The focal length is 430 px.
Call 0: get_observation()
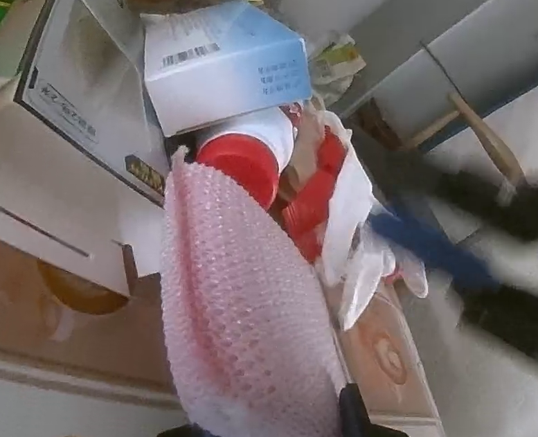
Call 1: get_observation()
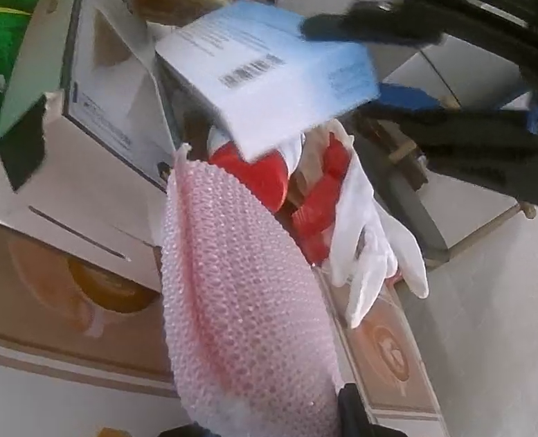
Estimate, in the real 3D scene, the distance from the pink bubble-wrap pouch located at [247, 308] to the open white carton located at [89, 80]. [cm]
Roughly 9.1 cm in a straight line.
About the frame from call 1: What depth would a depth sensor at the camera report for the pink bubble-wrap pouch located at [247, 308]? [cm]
Depth: 8.9 cm.
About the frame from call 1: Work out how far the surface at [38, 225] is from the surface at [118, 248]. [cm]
My estimate is 3.5 cm.
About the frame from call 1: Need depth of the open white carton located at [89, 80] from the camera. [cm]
Around 12.4 cm.
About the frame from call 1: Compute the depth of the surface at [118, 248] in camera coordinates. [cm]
It's roughly 13.8 cm from the lens.
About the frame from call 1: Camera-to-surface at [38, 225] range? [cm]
Close to 10.7 cm.
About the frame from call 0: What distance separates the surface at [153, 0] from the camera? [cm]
Close to 25.9 cm.
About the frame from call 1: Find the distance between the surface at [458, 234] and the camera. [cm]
The surface at [458, 234] sits about 152.2 cm away.
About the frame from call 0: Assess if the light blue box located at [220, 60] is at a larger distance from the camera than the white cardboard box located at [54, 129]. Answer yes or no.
yes
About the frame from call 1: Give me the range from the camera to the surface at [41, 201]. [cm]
I'd say 10.6 cm.
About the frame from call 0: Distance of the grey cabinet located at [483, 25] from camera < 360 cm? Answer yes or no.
yes
